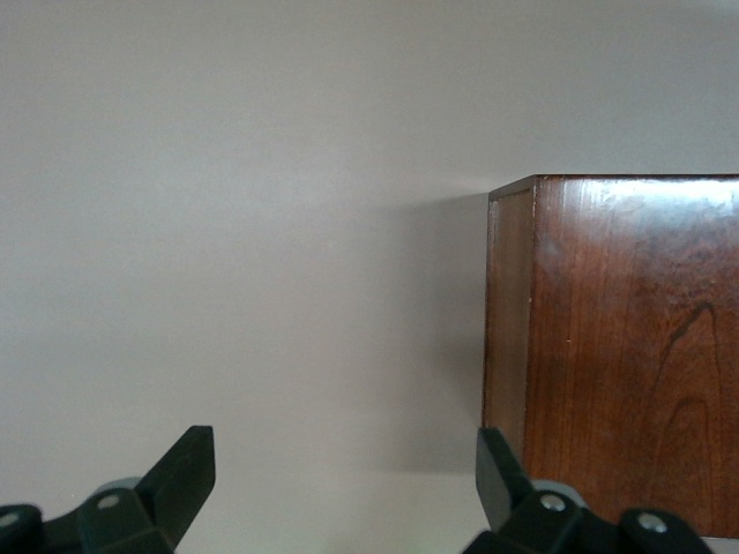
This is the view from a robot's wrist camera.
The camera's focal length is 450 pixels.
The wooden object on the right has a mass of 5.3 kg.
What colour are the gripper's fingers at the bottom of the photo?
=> Black
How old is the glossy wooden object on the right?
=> The photo can't tell me how old the wooden object is.
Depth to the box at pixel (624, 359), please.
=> 16.2 in
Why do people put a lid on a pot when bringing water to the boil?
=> A lid traps heat, so the water boils sooner.
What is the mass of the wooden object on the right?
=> The wooden object has a mass of 5.3 kg.
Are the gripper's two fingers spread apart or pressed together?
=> Spread apart
